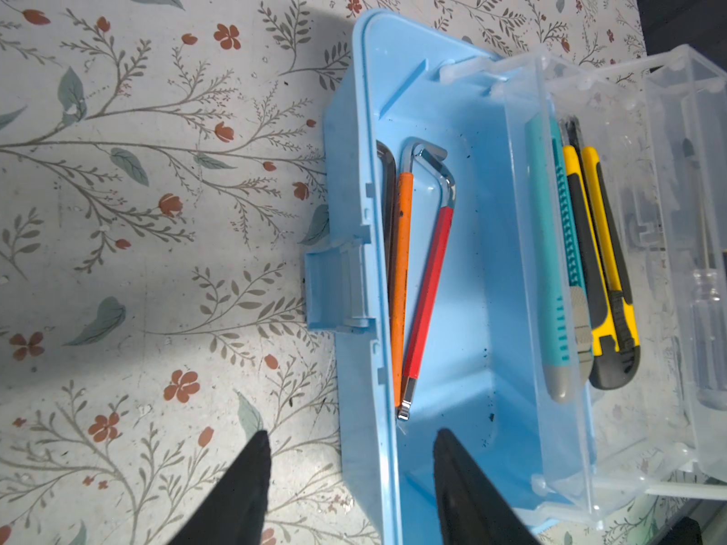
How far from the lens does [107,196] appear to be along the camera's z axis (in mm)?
155

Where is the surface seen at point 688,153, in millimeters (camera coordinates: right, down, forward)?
(212, -73, 209)

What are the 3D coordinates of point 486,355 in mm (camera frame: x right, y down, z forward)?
(103, 65, 262)

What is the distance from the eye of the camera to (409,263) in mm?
235

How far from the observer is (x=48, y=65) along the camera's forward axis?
14.9 cm

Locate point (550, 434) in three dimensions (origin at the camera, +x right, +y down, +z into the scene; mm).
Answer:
(103, 84, 173)

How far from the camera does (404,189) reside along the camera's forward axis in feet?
0.76

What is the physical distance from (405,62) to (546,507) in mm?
248

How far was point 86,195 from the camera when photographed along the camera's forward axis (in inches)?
5.94

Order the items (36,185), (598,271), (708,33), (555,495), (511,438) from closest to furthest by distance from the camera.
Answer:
1. (36,185)
2. (555,495)
3. (598,271)
4. (511,438)
5. (708,33)

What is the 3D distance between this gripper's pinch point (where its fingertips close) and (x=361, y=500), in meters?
0.10

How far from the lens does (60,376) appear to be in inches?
5.47

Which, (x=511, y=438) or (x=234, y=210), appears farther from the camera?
(x=511, y=438)

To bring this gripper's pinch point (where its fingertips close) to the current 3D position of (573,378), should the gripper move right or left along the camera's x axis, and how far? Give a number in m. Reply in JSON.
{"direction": "right", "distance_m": 0.118}

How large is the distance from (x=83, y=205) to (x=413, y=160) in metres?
0.21

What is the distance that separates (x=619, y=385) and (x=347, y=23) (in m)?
0.30

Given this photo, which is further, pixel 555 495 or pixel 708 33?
pixel 708 33

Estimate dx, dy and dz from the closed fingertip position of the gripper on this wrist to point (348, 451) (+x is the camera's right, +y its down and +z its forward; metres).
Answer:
(-0.005, 0.049, 0.088)

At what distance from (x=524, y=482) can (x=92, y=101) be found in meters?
0.33

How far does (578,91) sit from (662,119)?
56mm

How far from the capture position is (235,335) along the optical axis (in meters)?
0.18

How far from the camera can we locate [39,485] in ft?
0.43

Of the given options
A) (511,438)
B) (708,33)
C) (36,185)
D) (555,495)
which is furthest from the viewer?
(708,33)

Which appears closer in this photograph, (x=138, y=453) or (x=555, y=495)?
(x=138, y=453)

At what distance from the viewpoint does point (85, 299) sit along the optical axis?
0.480 feet

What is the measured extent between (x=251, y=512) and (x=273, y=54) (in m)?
0.24

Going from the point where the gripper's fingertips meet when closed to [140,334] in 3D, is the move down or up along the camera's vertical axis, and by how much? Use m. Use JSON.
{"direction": "up", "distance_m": 0.021}
